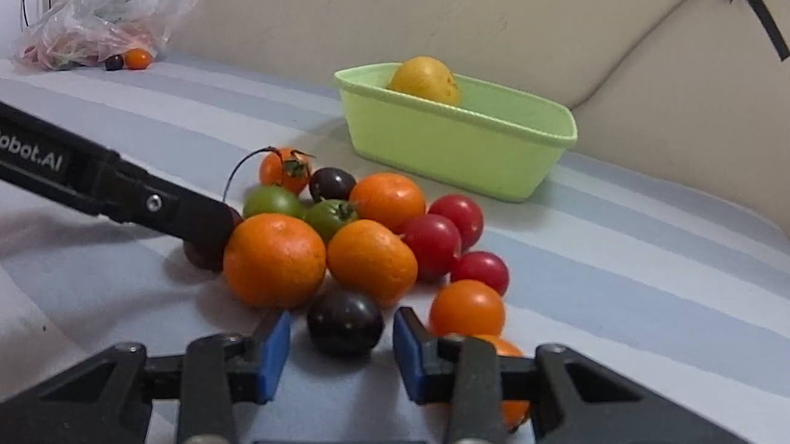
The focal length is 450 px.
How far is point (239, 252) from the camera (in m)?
0.166
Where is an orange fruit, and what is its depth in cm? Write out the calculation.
Position in the image: (273, 255)
Edge pixels: (223, 257), (325, 263)
Apparent size = sqrt((325 - 223)^2 + (263 - 257)^2) = 102 px
Real size: about 3.9 cm
Distance = focal length * real size / apparent size = 450 * 3.9 / 102 = 17.2 cm
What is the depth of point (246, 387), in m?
0.094
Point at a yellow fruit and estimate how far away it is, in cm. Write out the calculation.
Position in the image: (425, 77)
Edge pixels: (396, 70), (456, 85)
Apparent size = sqrt((456 - 396)^2 + (85 - 70)^2) = 62 px
Real size: about 5.4 cm
Distance = focal length * real size / apparent size = 450 * 5.4 / 62 = 39.2 cm
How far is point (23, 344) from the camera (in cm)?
14.1
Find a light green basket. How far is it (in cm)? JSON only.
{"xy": [499, 143], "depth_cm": 26.1}
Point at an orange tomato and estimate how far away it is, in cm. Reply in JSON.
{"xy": [465, 307], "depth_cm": 15.8}
